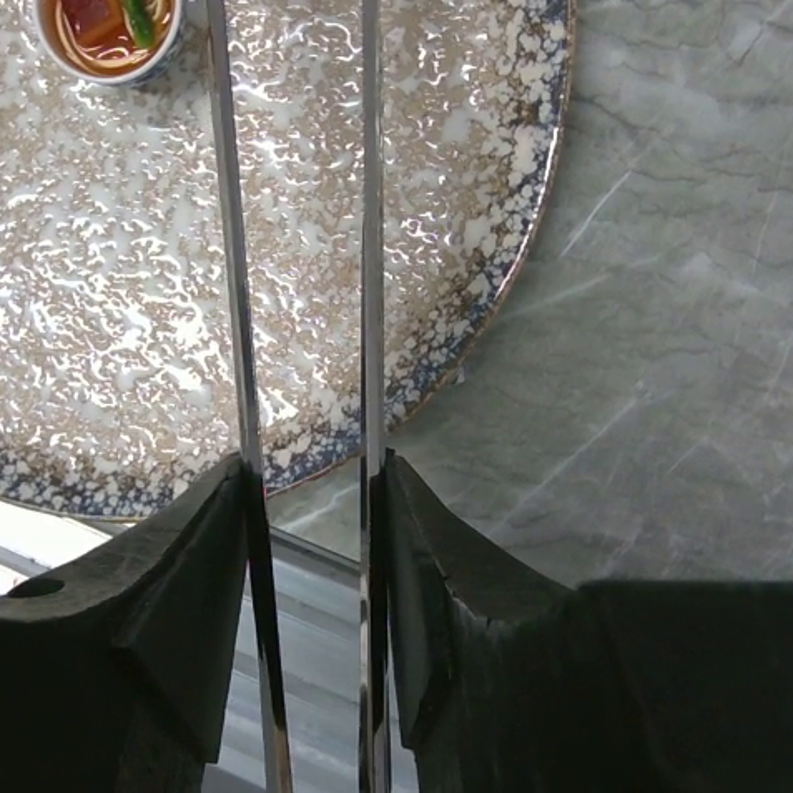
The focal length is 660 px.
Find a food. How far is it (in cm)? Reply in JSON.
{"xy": [110, 35], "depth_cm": 17.8}
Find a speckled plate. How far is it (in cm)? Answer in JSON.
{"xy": [10, 286], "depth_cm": 21.7}
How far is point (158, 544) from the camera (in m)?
0.09
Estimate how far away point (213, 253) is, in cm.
20.6
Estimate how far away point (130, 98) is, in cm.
20.2
